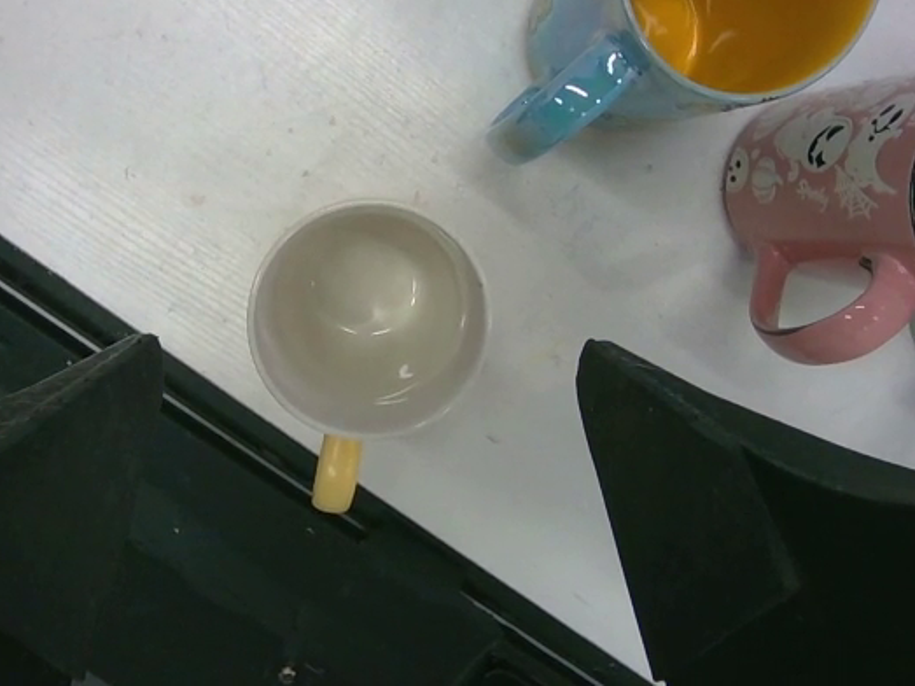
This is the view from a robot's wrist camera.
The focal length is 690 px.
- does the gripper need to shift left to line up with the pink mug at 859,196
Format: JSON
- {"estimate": false}
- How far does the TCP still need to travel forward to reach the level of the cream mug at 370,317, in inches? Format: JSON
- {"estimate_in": 4.3}
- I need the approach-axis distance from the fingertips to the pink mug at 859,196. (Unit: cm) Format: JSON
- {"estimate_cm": 8.7}
